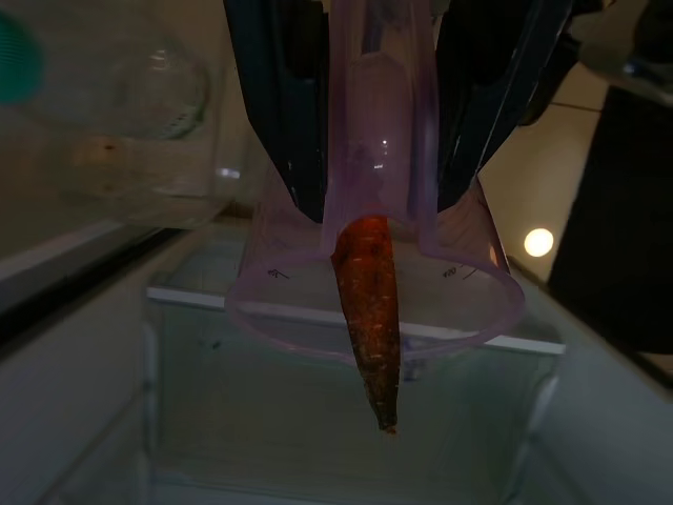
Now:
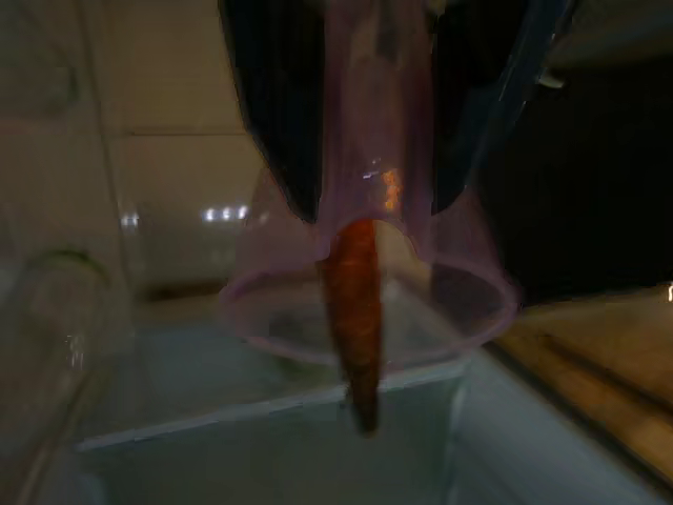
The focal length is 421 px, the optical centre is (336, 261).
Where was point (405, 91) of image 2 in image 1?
moved
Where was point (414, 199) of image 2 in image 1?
on the gripper
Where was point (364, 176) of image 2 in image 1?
moved
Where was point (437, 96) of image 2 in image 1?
on the gripper
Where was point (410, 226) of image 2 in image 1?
on the gripper
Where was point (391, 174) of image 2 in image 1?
moved
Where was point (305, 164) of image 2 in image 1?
on the gripper
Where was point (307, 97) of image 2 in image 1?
on the gripper
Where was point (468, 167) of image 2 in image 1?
on the gripper
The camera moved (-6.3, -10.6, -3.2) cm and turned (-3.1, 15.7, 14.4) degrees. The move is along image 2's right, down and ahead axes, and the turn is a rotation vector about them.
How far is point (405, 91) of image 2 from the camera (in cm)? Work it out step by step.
In image 1: it moved, so can't triangulate
Depth by eye ≈ 8.5 cm
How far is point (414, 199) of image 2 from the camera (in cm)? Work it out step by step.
In image 1: it moves with the camera, so can't triangulate
Depth by eye ≈ 9.1 cm
